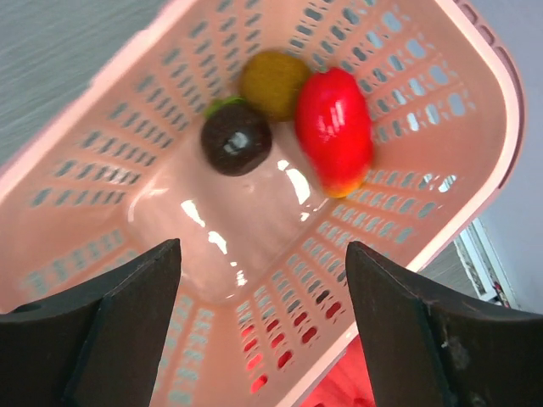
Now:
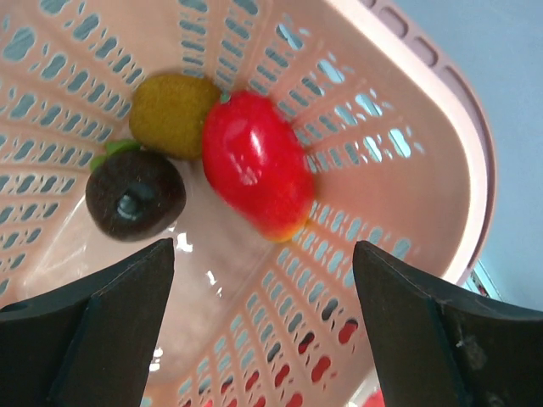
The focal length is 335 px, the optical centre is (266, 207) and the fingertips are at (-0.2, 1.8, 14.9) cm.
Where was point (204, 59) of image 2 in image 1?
[307, 42]
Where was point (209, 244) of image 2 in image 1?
[280, 191]
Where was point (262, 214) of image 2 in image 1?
[329, 170]
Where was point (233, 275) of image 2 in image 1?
[294, 222]
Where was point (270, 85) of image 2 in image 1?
[358, 64]
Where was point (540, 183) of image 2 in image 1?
out of view
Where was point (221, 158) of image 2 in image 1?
[311, 115]
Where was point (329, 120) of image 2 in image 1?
[400, 93]
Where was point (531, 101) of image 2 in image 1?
out of view
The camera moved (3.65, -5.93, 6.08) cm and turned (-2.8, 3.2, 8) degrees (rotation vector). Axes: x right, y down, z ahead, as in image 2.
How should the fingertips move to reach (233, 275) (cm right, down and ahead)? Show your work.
In image 1: (294, 222)
Lens distortion: small
Corrected for the turn = (294, 222) rotated by (2.8, -3.2, -8) degrees = (276, 203)
Disparity in y = 203 - 275 = -72 px
Pixels from centre = 203 - 207 = -4 px
Depth = (focal length * move down - pixels from centre * move ahead) / disparity = (335 * (-5.93) - (-4) * 6.08) / (-72) = (-1986.55 - (-24.32)) / (-72) = -1962.23 / (-72) = 27.3 cm
Right of the camera = (x - centre x) * depth / focal length = (233 - 266) * 27.3 / 335 = -2.7 cm
Down from the camera = (y - centre y) * depth / focal length = (275 - 207) * 27.3 / 335 = 5.5 cm
Offset = (right, down, depth) - fingertips = (-2.7, 5.5, 27.3) - (-0.2, 1.8, 14.9) = (-2.5, 3.7, 12.4) cm
Would the fingertips close on that exact spot? no
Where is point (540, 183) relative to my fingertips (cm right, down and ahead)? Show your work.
In image 1: out of view, so can't triangulate
Depth by eye ≈ 23.6 cm
Right of the camera ≈ 19.6 cm
Down from the camera ≈ -1.7 cm
Offset = (right, down, depth) - fingertips = (19.6, -1.7, 23.6) - (-0.2, 1.8, 14.9) = (19.8, -3.5, 8.7) cm
Would the fingertips close on that exact spot? no
